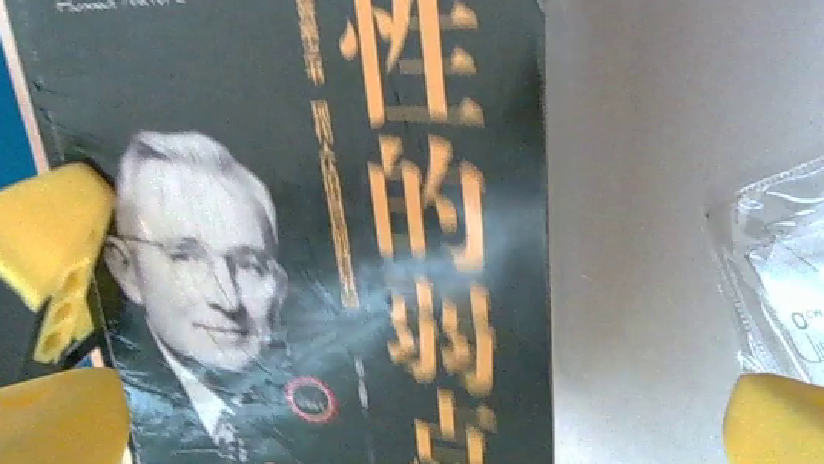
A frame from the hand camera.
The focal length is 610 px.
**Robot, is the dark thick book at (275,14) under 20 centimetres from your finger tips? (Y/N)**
Y

